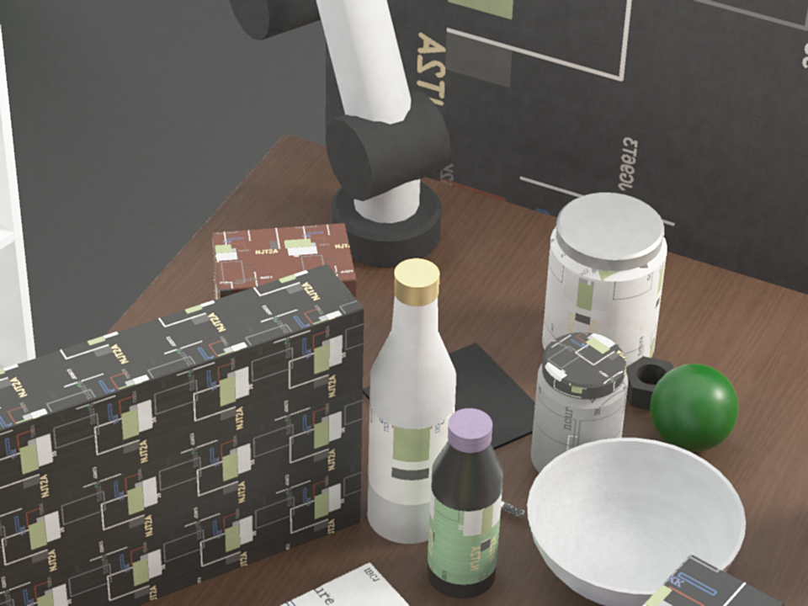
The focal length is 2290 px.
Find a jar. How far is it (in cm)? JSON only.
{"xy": [606, 273], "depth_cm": 173.8}
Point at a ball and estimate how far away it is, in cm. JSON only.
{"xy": [694, 407], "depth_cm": 170.7}
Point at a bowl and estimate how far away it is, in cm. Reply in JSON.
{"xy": [631, 517], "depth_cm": 168.7}
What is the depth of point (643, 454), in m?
1.68
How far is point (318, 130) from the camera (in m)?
3.14
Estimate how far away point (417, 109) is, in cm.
186.4
